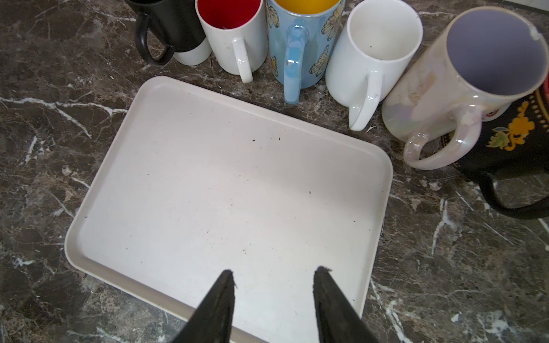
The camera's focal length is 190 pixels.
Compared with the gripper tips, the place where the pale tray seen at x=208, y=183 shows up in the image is higher.
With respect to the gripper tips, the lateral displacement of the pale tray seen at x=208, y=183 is 8.9 cm left.
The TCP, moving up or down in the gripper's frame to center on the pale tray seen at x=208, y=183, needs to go 5.0 cm down.
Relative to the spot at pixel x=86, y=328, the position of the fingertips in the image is higher.
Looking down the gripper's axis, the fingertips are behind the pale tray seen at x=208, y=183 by 17.1 cm.
